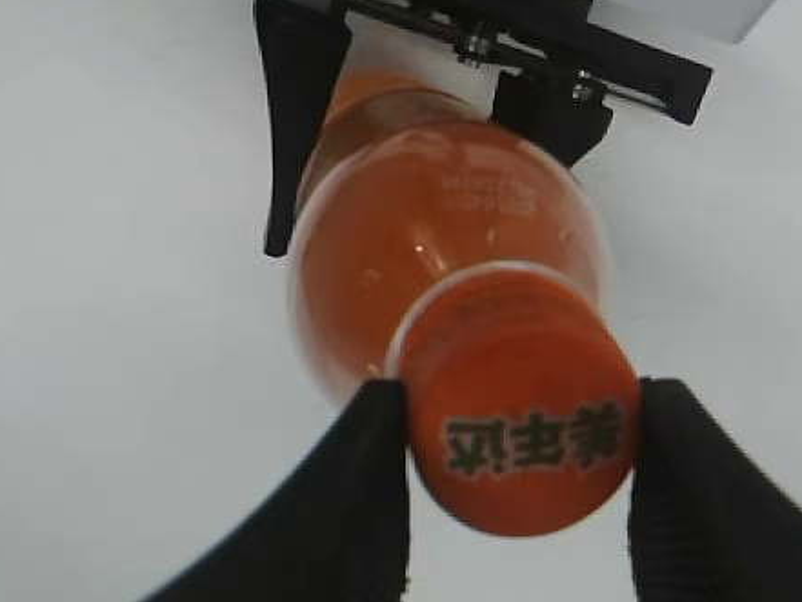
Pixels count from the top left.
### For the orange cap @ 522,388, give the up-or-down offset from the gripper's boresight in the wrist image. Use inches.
0.6 in up

